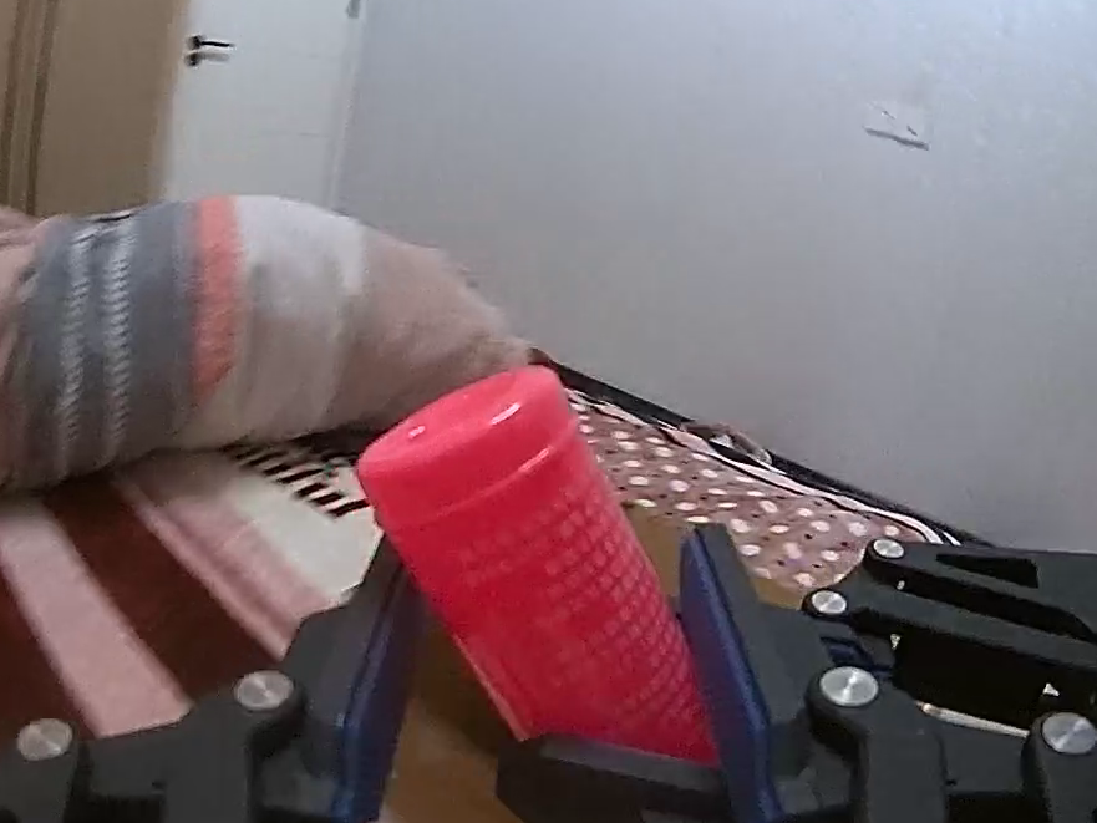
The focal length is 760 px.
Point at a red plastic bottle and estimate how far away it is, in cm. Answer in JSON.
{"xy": [492, 501], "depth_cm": 9.7}
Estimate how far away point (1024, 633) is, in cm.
12.0
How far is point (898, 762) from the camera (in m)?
0.067
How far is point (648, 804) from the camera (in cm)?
9.1
